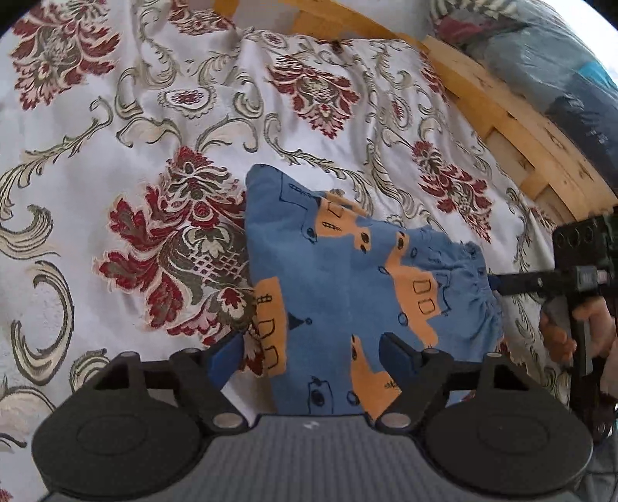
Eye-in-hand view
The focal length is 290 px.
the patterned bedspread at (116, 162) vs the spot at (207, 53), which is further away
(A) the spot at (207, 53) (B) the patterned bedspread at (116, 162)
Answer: A
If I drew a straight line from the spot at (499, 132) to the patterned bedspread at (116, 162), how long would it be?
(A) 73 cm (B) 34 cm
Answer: A
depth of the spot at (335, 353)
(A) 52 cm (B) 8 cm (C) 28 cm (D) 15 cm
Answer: D
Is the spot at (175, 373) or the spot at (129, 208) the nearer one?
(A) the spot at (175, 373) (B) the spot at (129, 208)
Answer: A
